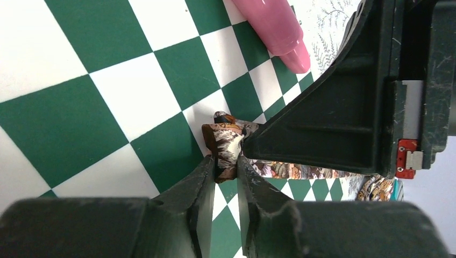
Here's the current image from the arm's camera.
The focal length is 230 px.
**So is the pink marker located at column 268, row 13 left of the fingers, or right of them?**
Right

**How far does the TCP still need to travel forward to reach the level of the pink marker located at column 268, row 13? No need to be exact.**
~10 centimeters

